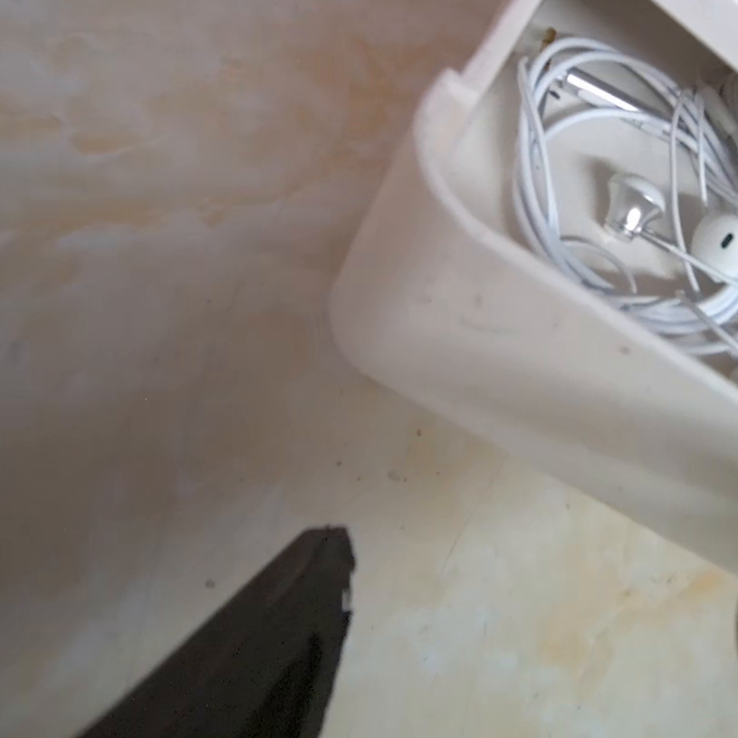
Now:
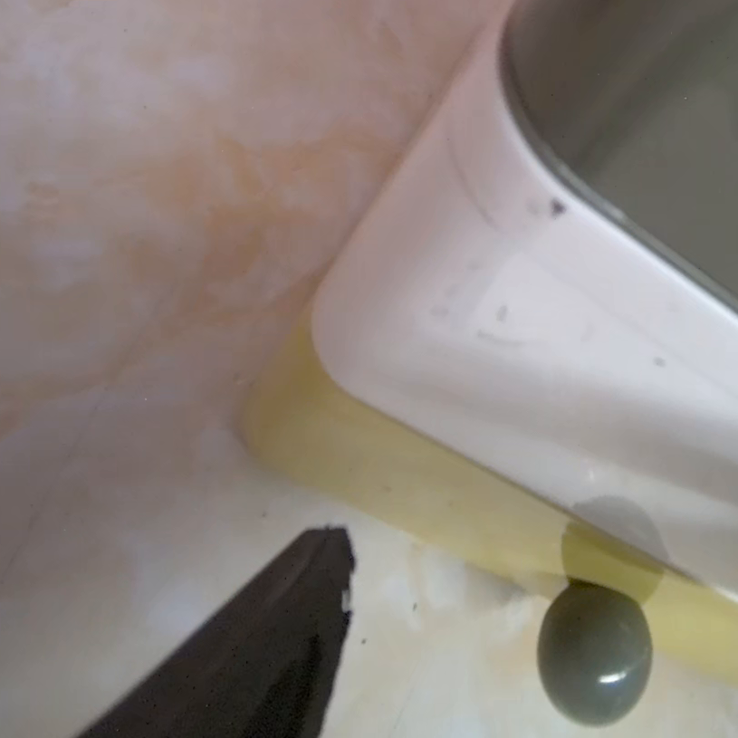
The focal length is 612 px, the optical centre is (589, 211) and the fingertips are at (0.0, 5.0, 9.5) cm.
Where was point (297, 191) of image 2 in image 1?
[409, 80]
